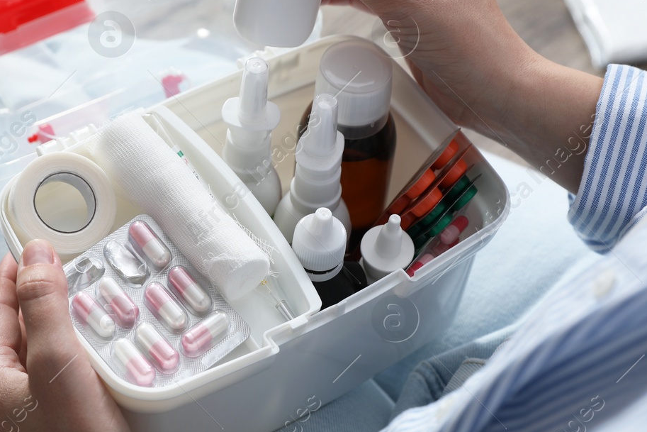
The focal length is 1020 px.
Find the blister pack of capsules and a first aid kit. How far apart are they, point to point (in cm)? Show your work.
Blister pack of capsules: at (151, 307), depth ≈ 43.6 cm
First aid kit: at (181, 205), depth ≈ 44.1 cm
Offset across the image ≈ 4.5 cm
Depth offset = 44.1 - 43.6 = 0.5 cm
Distance = sqrt(offset across the image^2 + depth offset^2) = sqrt(4.5^2 + 0.5^2) = 4.5 cm
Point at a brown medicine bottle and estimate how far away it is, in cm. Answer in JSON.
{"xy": [361, 127], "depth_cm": 46.2}
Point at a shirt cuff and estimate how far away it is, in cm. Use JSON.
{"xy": [639, 148], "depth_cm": 49.6}
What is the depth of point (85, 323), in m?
0.43
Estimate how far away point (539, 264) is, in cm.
58.6
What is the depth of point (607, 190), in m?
0.50
